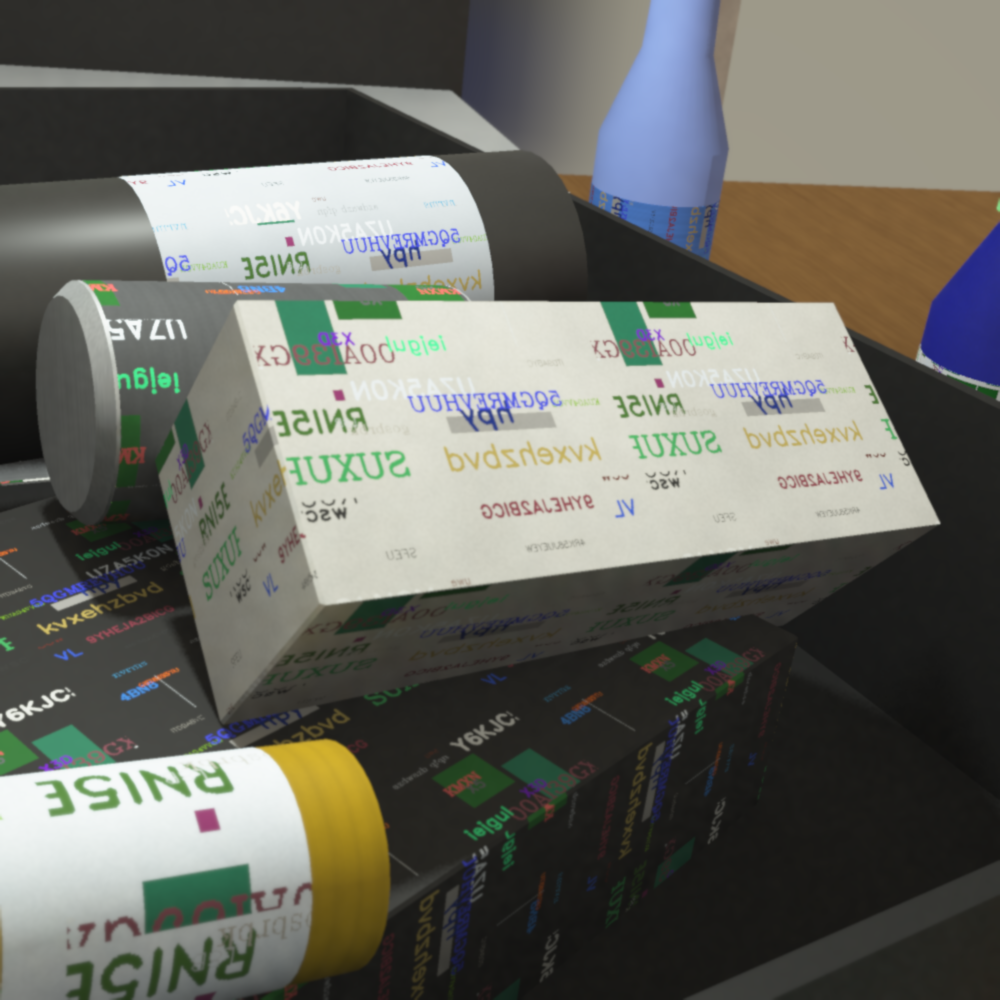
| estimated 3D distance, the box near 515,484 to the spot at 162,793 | 110 millimetres |
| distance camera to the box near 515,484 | 293 millimetres |
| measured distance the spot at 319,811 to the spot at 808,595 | 199 millimetres |
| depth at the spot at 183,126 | 689 millimetres |
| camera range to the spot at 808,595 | 382 millimetres |
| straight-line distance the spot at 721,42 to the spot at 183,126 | 2520 millimetres |
